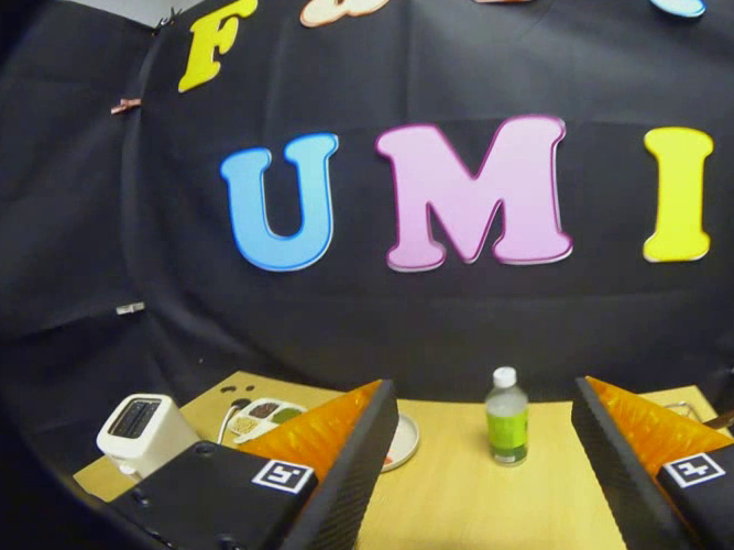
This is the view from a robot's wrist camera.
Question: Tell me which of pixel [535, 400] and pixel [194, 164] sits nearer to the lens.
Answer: Between pixel [535, 400] and pixel [194, 164], the one closer to the camera is pixel [535, 400].

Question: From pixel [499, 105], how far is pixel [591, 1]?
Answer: The distance of pixel [499, 105] from pixel [591, 1] is about 38.4 centimeters.

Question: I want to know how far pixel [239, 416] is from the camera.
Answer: The depth of pixel [239, 416] is 73.1 centimeters.

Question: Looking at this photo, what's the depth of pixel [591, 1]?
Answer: The distance between the lens and pixel [591, 1] is 43.7 centimeters.

